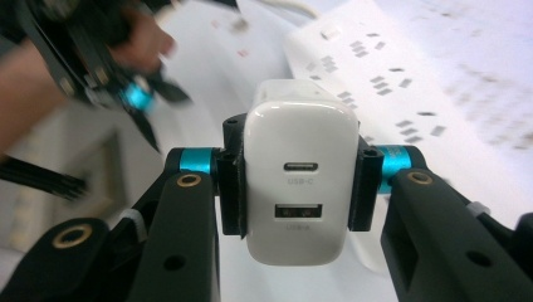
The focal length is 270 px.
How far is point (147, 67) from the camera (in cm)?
21.6
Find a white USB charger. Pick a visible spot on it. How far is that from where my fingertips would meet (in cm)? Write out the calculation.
Where the fingertips would meet: pixel (287, 166), depth ≈ 11.2 cm
White USB charger: pixel (296, 126), depth ≈ 8.0 cm
Forward = object depth − fingertip depth = 8.0 − 11.2 = -3.2 cm
Right of the fingertips ≈ 0.0 cm
Down from the fingertips ≈ -1.4 cm
Total distance = √(forward² + right² + down²) = √((-3.2)² + 0.0² + (-1.4)²) = 3.5 cm
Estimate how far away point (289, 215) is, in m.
0.09
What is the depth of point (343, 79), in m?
0.21
